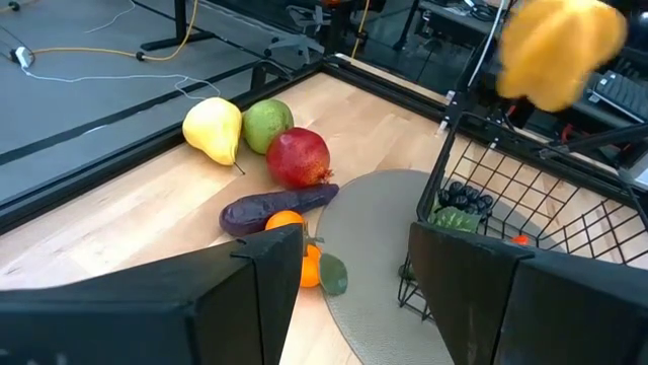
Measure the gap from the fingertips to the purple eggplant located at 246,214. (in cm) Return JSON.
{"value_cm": 28.1}

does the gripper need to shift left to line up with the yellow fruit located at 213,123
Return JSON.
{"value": true}

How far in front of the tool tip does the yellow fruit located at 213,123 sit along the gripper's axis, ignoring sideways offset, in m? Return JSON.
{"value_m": 0.349}

